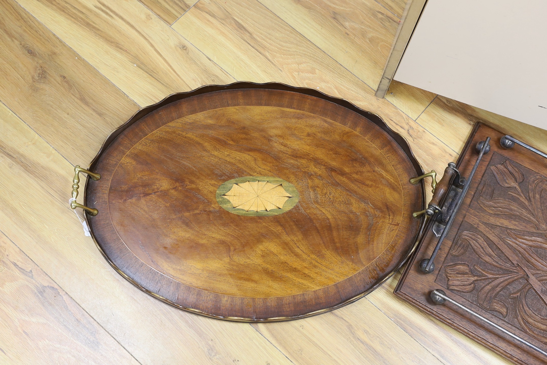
Please tell me how long the oval mahogany tray located at [254, 202] is. Answer: 0.589 m
So how far away from us is the metal tray handle located at [77, 186] in this picture? Answer: 0.971 m
What's the distance from my viewpoint to the oval mahogany tray located at [254, 202]? Answer: 1.021 m
